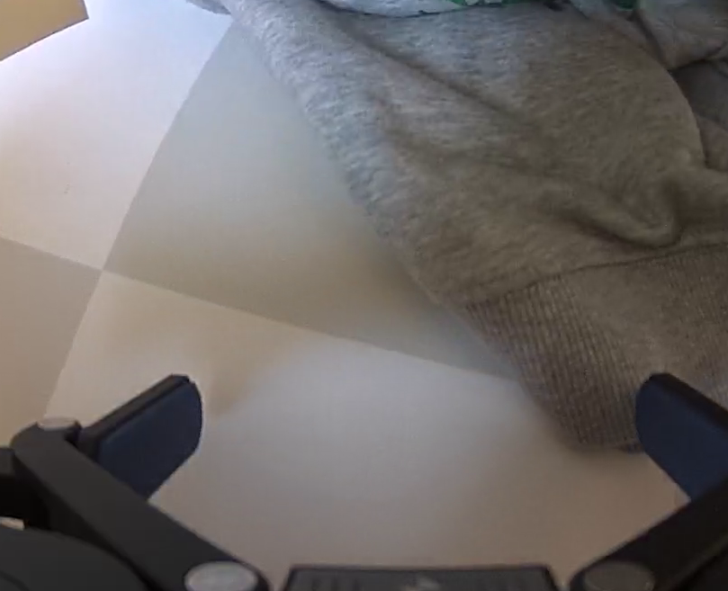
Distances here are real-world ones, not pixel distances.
### Distance from pixel column 174, row 295 to pixel column 181, row 353? Tell me briefly.
Around 1.8 centimeters.

### Now find how far pixel column 406, row 352 is from pixel column 341, row 381. Answer in a sentence.
I'd say 1.9 centimeters.

### what is distance of pixel column 88, row 245 to the camera
Answer in a sentence.
I'd estimate 19.1 centimeters.

### does the camera sit more than 10 centimeters from pixel column 174, row 295
Reply YES or NO.
YES

### Of pixel column 151, row 244 and pixel column 508, row 198, which lies nearer to the camera? Answer in a sentence.
Pretty sure it's pixel column 508, row 198.

### What's the z-distance of pixel column 181, row 353 from the camera? Tell me briefly.
Around 17.9 centimeters.

